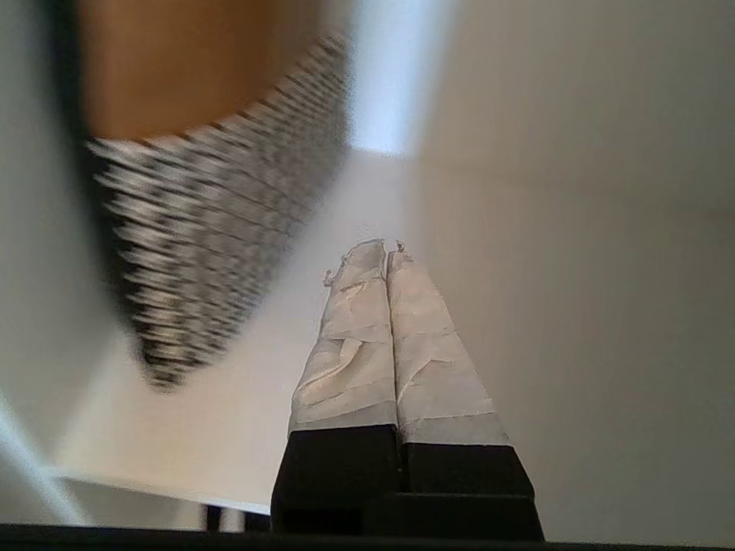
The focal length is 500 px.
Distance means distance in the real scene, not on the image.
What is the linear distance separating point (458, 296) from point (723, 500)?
0.916 feet

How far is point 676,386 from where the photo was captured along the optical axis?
1.650 feet

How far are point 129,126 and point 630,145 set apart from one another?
634 millimetres

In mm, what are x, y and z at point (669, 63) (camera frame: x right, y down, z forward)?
(354, -250, 612)

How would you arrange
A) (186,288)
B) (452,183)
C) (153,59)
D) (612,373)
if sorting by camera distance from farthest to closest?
(452,183), (612,373), (186,288), (153,59)

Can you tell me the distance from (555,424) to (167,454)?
32.5cm

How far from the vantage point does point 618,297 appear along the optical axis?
0.587 meters

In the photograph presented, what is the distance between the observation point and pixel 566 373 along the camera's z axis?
49.1 cm

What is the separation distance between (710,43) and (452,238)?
362mm

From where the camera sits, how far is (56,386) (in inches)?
13.01

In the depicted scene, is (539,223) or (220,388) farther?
(539,223)

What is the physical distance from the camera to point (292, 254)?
533mm

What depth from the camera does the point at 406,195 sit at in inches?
25.94

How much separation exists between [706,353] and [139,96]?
0.582 metres

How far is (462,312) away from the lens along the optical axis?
0.525 meters

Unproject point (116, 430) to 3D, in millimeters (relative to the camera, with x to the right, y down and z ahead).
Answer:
(-194, 120, 369)

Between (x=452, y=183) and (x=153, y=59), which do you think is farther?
(x=452, y=183)

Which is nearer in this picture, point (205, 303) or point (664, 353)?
point (205, 303)

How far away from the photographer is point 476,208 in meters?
0.668

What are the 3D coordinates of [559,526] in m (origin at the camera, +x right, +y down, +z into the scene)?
(0.143, 0.189, 0.381)

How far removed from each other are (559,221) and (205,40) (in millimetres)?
528

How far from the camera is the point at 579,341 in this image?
524 mm

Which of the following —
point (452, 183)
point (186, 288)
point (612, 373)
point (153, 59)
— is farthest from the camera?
point (452, 183)
